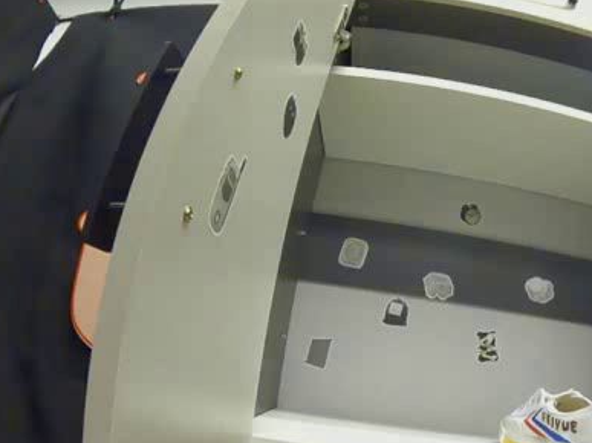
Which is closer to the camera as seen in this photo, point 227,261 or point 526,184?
point 227,261

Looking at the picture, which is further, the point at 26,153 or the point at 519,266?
the point at 26,153

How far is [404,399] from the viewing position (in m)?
0.65

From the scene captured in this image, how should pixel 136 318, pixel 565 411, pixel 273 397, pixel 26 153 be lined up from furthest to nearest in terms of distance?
pixel 26 153 > pixel 273 397 > pixel 565 411 > pixel 136 318

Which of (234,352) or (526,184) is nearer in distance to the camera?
(234,352)

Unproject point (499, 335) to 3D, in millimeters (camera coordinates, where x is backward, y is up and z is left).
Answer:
(-666, -186, -304)

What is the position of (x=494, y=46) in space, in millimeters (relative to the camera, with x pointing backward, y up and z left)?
(-674, 327, -277)

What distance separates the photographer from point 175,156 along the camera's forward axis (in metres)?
0.22

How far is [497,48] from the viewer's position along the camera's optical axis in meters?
0.67

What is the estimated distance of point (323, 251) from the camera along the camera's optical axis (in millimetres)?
741

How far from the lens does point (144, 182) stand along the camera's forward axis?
20.8 centimetres

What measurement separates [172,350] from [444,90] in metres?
0.48

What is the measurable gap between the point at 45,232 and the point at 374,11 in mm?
803

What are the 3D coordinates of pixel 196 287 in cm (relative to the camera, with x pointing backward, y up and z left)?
(-26.1, -3.8, 5.4)

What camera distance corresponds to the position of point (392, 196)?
75.8 centimetres

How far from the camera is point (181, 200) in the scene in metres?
0.23

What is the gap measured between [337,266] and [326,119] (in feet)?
0.81

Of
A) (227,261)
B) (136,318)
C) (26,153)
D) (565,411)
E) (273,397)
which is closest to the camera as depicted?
(136,318)

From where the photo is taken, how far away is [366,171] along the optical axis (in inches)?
30.58

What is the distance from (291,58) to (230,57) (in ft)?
0.46

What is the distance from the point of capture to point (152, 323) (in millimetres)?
209

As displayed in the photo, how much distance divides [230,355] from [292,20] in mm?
288

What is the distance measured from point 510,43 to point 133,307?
0.69 m
